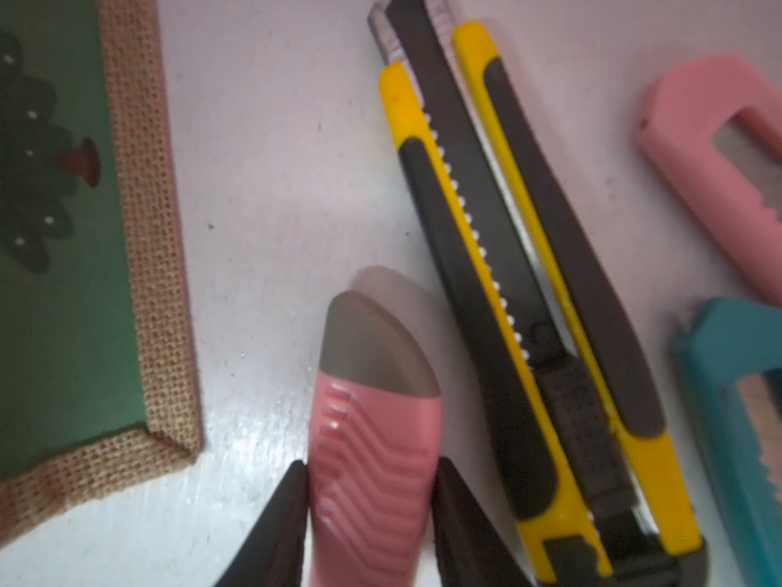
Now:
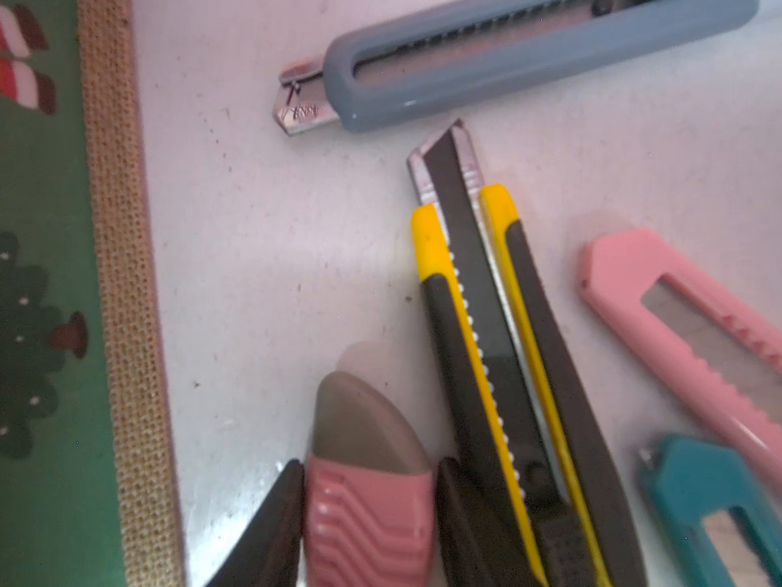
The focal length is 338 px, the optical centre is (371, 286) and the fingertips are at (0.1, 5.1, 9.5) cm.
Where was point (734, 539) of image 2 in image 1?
[769, 403]
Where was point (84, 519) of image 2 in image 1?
[104, 341]
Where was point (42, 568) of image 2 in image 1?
[66, 376]
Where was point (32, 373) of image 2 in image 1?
[45, 192]
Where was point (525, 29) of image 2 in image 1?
out of view
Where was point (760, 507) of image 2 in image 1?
out of view
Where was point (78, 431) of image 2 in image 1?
[94, 258]
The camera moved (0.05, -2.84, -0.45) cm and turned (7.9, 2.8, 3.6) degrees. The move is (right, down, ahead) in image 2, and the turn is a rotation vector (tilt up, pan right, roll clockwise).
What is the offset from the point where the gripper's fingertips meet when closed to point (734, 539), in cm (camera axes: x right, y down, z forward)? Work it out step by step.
Match in image 1: (769, 403)
Lens distortion: small, but non-square pixels can throw off triangulation
Estimated depth ~ 8.5 cm
Right of the camera ~ 9.2 cm
Down from the camera ~ 5.9 cm
Offset = (right, down, depth) - fingertips = (9.2, 5.9, 8.5) - (0.1, 5.1, 9.5) = (9.1, 0.8, -1.0) cm
If I closed now, would that point be between the fingertips? no
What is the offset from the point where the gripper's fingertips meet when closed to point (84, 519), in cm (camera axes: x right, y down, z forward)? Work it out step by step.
Match in image 1: (104, 341)
Lens distortion: small, but non-square pixels can throw off triangulation
Estimated depth ~ 9.5 cm
Right of the camera ~ -8.1 cm
Down from the camera ~ 6.1 cm
Offset = (right, down, depth) - fingertips = (-8.1, 6.1, 9.5) - (0.1, 5.1, 9.5) = (-8.2, 1.0, 0.0) cm
If I closed now, would that point be between the fingertips? no
